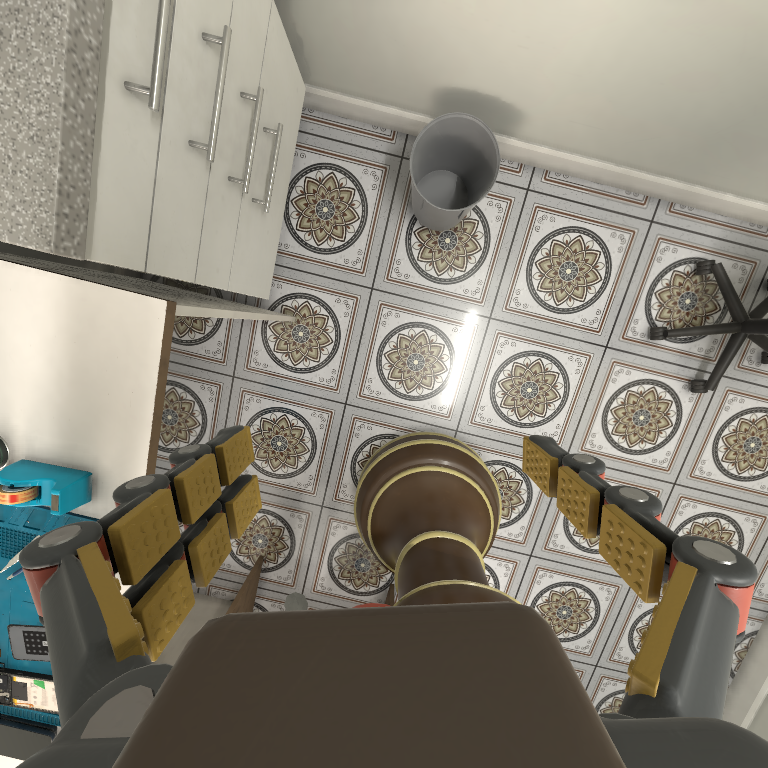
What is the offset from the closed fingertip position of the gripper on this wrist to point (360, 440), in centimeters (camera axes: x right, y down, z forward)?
(-9.5, 18.6, 113.4)

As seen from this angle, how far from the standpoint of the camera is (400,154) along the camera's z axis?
44.09 inches

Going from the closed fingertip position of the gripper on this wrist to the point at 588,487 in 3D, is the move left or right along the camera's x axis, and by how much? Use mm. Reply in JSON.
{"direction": "right", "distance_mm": 68}

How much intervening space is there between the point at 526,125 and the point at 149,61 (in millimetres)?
938

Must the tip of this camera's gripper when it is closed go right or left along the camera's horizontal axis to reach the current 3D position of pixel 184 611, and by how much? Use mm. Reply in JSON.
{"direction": "left", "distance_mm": 67}

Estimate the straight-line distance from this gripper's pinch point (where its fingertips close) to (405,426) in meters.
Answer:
1.130

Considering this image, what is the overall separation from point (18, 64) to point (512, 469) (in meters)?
1.467

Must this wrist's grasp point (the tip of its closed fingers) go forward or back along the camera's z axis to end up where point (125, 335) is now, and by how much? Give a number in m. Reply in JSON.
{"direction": "forward", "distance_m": 0.329}

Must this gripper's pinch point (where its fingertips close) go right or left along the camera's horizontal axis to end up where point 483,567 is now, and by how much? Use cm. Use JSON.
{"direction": "right", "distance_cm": 26.6}

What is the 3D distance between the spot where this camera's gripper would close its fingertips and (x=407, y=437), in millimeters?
1095

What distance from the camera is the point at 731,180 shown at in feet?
3.173

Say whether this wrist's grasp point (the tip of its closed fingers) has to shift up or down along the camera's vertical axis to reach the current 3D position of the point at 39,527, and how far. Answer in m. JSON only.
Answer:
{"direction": "down", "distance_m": 0.203}

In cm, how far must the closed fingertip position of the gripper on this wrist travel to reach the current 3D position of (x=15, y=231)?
48.9

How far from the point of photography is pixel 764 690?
1341 mm

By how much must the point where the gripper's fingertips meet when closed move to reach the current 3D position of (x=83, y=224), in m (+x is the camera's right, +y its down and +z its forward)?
(-0.354, -0.225, 0.220)

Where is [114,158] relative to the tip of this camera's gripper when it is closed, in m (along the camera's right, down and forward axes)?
(-0.359, -0.336, 0.270)

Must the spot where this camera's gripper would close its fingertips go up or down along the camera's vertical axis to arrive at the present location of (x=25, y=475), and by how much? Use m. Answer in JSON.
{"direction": "down", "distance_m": 0.101}

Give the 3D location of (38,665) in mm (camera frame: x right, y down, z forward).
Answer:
(-631, 514, 600)

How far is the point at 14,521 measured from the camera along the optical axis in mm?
548

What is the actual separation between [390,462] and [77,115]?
1031 mm
